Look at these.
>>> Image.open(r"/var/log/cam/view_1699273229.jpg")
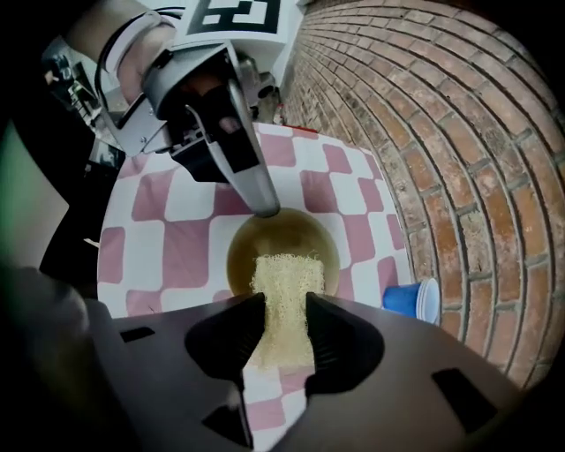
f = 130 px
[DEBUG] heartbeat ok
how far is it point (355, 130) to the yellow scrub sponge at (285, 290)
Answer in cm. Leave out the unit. 55.7
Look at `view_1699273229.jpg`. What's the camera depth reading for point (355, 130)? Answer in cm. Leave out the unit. 38.6
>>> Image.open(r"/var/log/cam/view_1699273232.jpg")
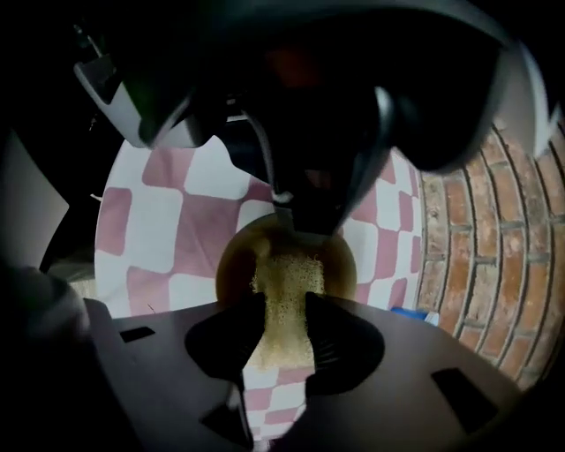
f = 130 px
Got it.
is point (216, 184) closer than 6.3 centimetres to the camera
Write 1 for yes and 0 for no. 0
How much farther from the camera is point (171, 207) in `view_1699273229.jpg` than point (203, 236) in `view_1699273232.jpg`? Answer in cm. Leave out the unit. 2.7
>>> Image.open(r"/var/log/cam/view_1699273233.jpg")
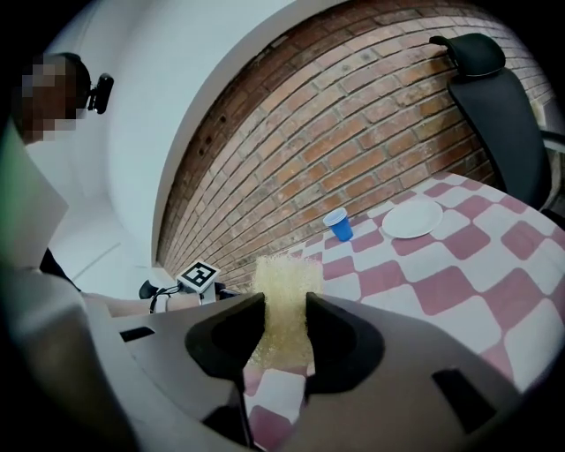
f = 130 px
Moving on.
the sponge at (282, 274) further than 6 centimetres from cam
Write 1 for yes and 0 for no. 1
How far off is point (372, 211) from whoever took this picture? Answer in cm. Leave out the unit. 42.2
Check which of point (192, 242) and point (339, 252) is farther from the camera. point (192, 242)
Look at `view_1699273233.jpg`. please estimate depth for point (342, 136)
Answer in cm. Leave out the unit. 35.8
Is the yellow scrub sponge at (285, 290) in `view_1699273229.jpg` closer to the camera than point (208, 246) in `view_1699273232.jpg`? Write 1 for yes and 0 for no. 1
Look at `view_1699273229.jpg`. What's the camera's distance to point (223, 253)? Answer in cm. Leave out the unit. 16.2
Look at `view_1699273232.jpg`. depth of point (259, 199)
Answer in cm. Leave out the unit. 15.0
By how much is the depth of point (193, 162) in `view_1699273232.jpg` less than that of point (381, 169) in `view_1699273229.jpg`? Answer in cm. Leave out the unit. 17.9
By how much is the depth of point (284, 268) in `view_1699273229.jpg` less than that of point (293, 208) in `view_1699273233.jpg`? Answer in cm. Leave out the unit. 41.9
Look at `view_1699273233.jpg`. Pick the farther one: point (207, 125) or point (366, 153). point (207, 125)
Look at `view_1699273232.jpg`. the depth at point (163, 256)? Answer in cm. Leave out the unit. 11.8
